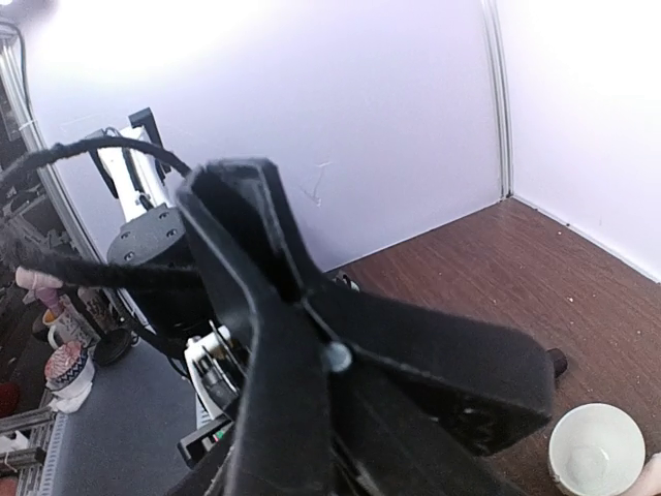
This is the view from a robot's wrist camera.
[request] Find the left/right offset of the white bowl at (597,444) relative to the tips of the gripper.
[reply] 30.7 centimetres right
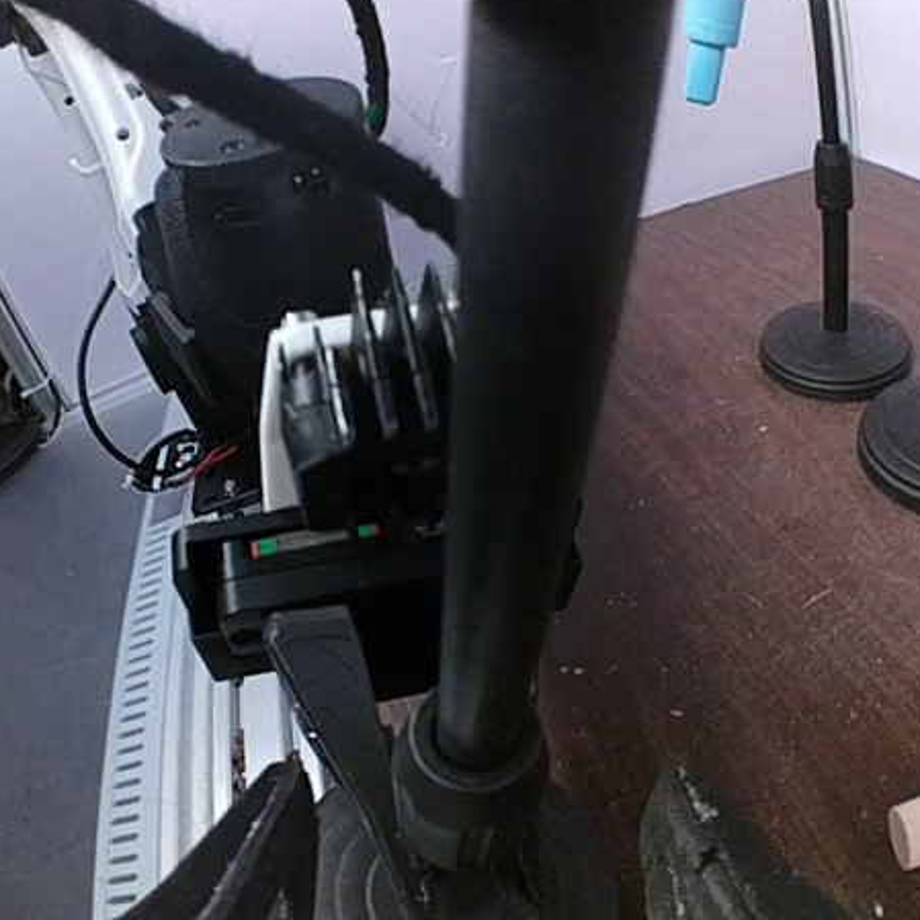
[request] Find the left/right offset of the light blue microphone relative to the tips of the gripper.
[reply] 12.6 centimetres right
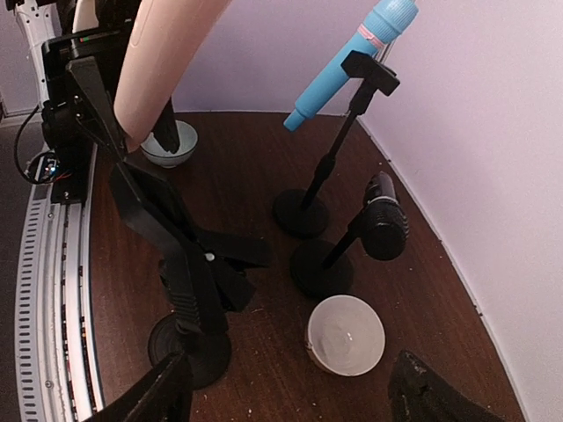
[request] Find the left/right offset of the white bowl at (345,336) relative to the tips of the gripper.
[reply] 8.6 centimetres right
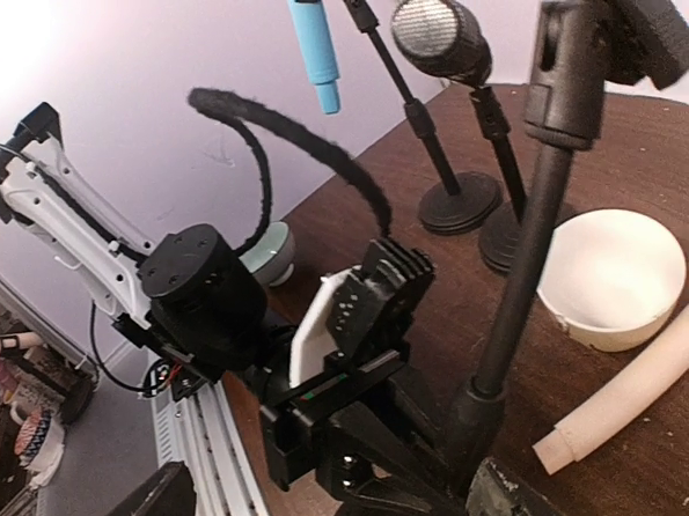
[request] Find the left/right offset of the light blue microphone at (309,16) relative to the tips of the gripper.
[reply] 1.6 centimetres left
